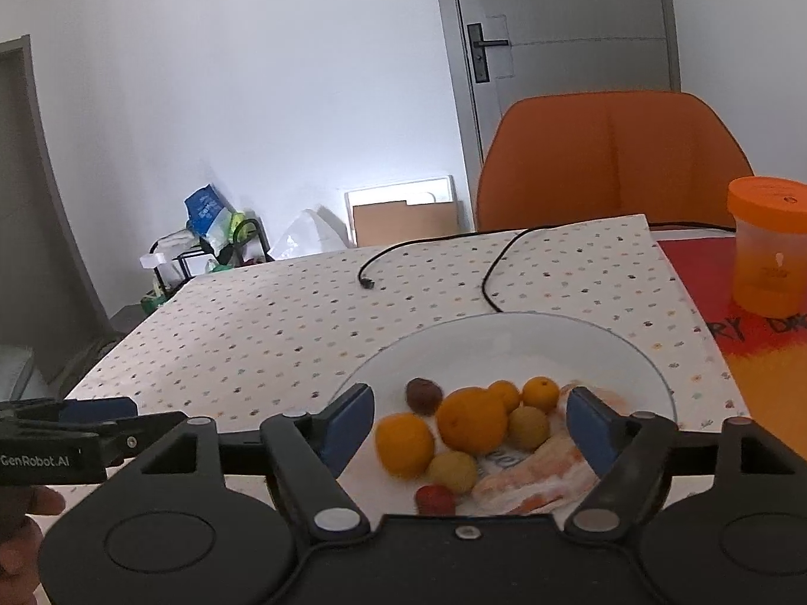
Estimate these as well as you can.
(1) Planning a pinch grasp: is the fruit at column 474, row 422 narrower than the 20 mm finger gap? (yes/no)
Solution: no
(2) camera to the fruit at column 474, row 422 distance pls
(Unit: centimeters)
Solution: 23.8 cm
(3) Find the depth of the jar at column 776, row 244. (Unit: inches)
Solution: 11.7 in
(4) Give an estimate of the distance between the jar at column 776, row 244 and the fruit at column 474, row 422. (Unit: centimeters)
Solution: 27.8 cm
